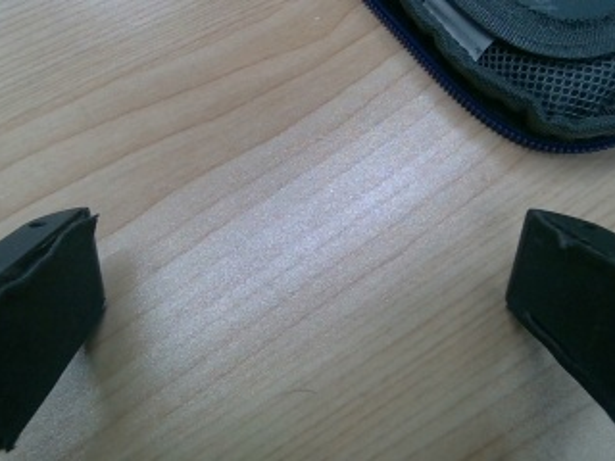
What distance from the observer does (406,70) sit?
0.13 meters

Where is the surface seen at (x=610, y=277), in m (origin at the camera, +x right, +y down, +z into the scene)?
(0.044, 0.007, 0.064)

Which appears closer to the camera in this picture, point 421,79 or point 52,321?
point 52,321

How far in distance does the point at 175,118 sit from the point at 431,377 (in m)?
0.09

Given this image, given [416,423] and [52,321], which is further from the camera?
[416,423]

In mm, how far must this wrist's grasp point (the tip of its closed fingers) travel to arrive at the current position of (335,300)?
20

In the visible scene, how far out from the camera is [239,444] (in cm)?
8.6

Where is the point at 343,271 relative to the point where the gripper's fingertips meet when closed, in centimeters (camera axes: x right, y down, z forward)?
(0.6, 0.8, -1.1)

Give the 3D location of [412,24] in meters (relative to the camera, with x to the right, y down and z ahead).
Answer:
(0.031, -0.061, 0.126)

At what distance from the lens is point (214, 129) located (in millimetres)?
114

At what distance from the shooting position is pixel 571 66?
111 mm

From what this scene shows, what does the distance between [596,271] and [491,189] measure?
5.0 centimetres

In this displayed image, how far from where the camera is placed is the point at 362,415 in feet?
0.29

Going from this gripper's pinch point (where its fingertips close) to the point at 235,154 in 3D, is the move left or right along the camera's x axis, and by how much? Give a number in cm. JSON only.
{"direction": "left", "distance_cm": 2.2}

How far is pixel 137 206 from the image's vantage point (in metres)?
0.10

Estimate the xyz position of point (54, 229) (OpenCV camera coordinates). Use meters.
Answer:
(-0.045, 0.000, 0.070)

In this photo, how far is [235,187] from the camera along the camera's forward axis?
10.8cm

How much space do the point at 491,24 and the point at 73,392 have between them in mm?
138

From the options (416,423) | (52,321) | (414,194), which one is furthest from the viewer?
(414,194)

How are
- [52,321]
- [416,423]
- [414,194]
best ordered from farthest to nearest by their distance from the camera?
[414,194] > [416,423] > [52,321]

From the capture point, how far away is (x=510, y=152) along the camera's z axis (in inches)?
4.62

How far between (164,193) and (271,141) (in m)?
0.03

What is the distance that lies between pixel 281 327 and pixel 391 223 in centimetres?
3.8

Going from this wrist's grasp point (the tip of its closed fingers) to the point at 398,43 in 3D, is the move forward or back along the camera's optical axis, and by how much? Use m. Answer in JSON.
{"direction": "forward", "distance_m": 0.018}

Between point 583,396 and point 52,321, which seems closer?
point 52,321

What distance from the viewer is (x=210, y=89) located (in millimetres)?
119

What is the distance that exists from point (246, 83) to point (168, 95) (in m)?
0.02
